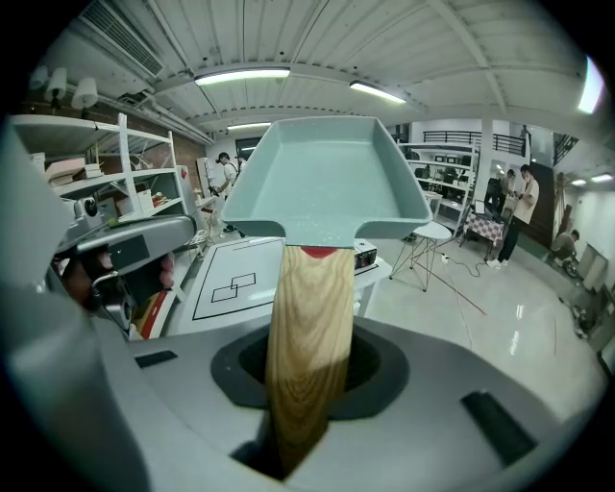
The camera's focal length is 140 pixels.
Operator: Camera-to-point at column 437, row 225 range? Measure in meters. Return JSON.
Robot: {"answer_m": 1.224}
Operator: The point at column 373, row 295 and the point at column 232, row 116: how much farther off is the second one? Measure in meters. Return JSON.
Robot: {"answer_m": 2.170}
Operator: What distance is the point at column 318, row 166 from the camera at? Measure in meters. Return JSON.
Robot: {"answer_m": 0.163}
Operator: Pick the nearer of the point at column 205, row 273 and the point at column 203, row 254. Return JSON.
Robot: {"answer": "point at column 205, row 273"}
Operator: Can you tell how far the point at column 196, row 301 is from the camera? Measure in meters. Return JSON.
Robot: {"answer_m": 0.426}
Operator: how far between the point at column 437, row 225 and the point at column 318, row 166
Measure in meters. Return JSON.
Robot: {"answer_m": 1.685}
